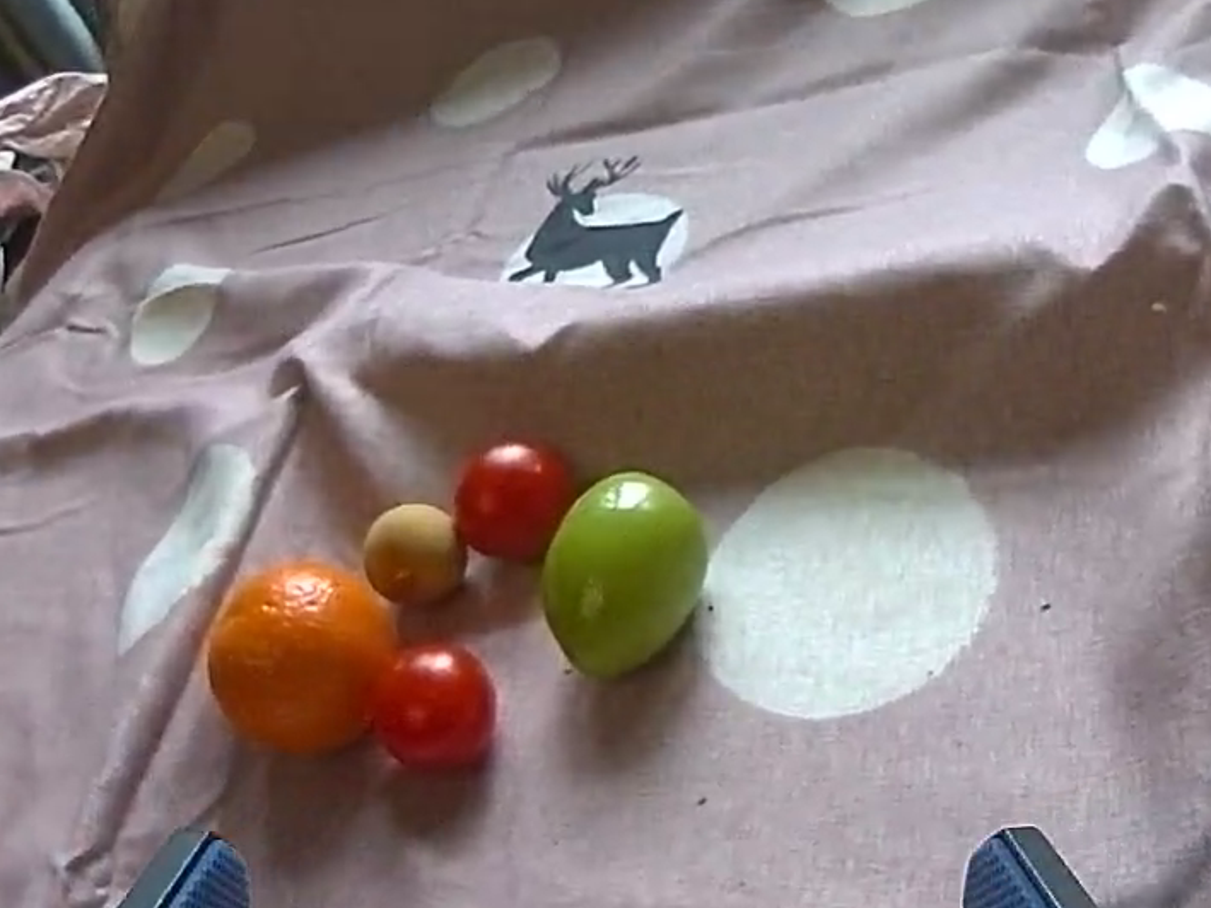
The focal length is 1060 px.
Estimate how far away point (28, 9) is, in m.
0.951
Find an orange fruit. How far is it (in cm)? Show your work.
Pixel: (299, 635)
Opposite edges: (262, 745), (332, 565)
Span in the image = sqrt((332 - 262)**2 + (745 - 565)**2) = 193 px
Physical span ~ 4.5 cm
Depth = focal length * physical span / span in the image = 1060 * 4.5 / 193 = 24.7 cm
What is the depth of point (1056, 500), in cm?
22.1
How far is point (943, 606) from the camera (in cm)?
21.8
